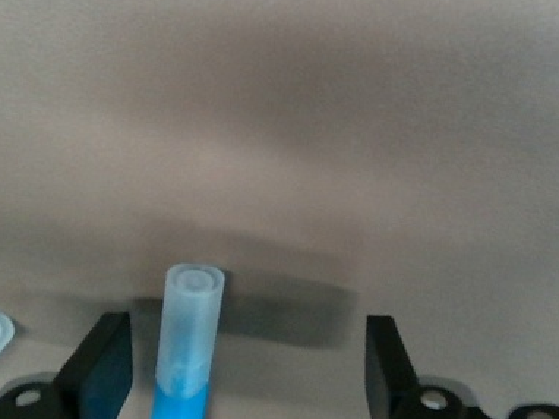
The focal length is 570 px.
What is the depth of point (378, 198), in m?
0.15
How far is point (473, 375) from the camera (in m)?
0.17
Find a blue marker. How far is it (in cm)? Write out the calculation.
Location: (193, 286)
Edge pixels: (156, 372), (209, 378)
Size in pixels = √((209 − 156)² + (378 − 372)²) = 53 px
Real size ≈ 1.4 cm
Distance from the camera = focal length × real size ÷ size in pixels = 570 × 1.4 ÷ 53 = 15.1 cm
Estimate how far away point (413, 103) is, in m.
0.14
